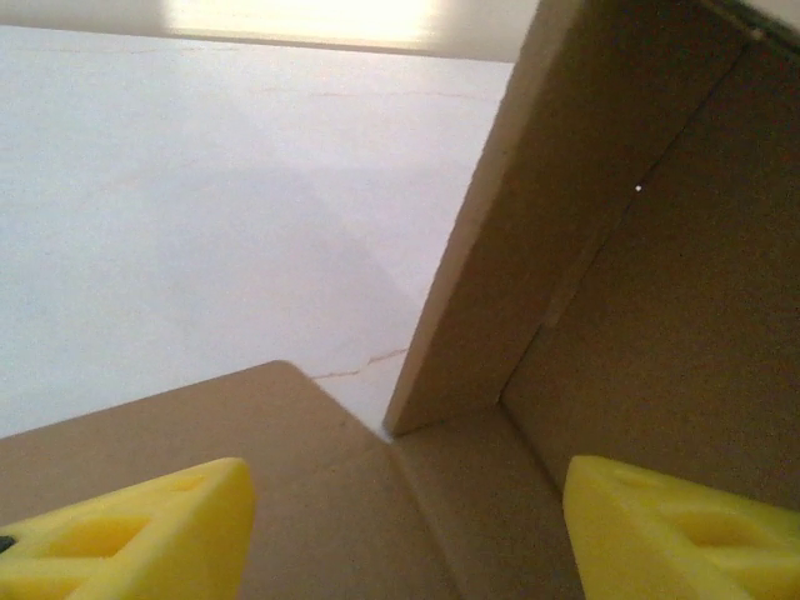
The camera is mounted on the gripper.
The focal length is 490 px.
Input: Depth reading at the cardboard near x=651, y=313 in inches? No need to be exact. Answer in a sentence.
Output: The cardboard near x=651, y=313 has a depth from the camera of 5 inches.
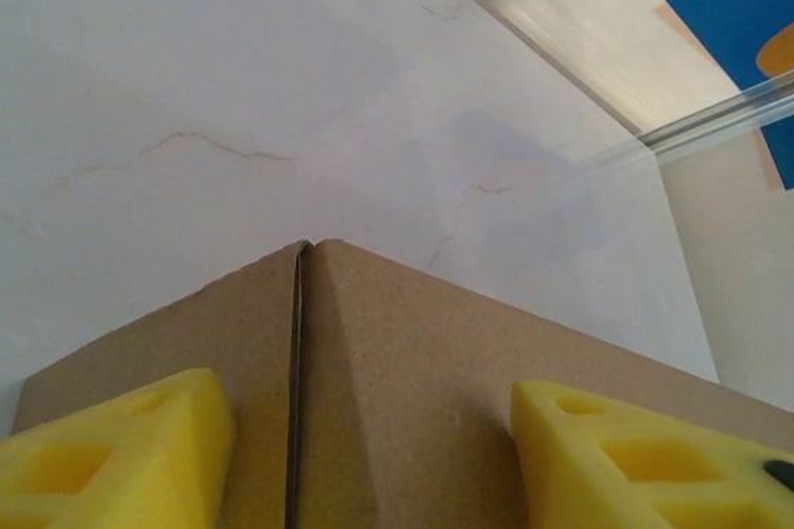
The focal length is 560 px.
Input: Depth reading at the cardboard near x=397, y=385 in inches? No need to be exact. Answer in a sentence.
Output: The cardboard near x=397, y=385 has a depth from the camera of 3 inches.
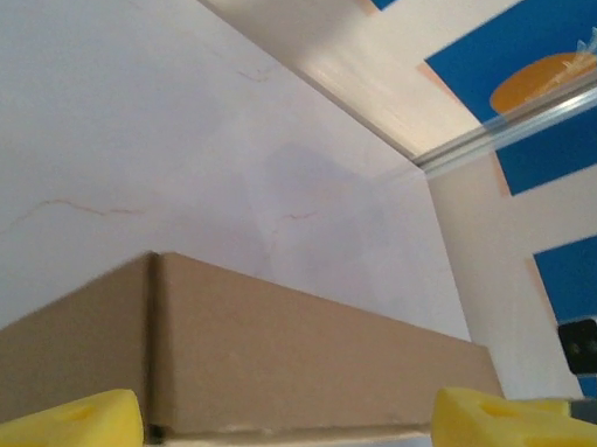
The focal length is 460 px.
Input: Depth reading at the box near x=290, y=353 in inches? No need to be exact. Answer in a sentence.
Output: The box has a depth from the camera of 6 inches.
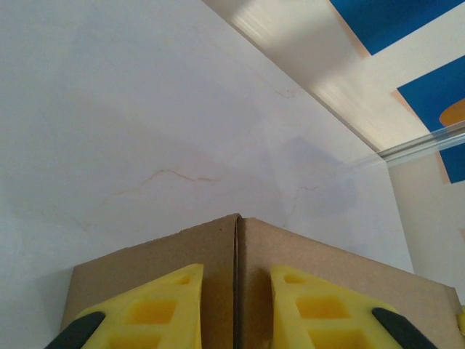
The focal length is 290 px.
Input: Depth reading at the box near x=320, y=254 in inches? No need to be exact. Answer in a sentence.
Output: The box near x=320, y=254 has a depth from the camera of 5 inches.
